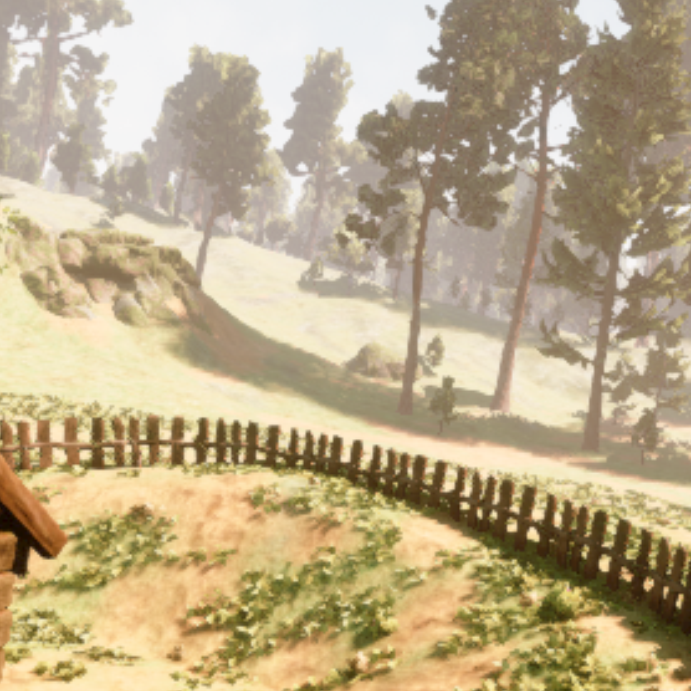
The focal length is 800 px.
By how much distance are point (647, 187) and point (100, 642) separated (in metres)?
47.7

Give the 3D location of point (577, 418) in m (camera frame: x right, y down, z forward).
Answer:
(19.51, 6.17, 63.62)

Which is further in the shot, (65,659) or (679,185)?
(679,185)

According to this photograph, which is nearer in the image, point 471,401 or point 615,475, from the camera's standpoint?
point 615,475

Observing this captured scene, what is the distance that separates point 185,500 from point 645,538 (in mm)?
10345

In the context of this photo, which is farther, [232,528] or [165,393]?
[165,393]

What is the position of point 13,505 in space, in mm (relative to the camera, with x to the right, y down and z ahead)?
(-3111, 1586, 8173)

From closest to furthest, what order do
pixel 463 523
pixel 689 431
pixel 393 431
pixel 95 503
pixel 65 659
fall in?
pixel 65 659 < pixel 463 523 < pixel 95 503 < pixel 393 431 < pixel 689 431

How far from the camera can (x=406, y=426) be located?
49.7 meters

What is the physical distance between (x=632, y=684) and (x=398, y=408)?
42797 millimetres

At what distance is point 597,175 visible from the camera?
49257 millimetres

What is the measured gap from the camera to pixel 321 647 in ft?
46.7

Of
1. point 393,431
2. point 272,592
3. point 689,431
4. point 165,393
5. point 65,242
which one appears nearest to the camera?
point 272,592

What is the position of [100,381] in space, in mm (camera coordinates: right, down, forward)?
(-11883, 2026, 42501)

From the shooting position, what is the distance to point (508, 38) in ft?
176

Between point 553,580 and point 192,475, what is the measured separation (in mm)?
9357

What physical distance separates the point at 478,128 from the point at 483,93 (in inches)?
113

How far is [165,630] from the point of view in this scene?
611 inches

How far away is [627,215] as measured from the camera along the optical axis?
157 feet

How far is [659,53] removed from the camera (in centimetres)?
5103

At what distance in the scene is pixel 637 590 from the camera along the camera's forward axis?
514 inches

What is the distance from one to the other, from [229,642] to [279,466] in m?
6.46

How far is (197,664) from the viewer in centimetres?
1440
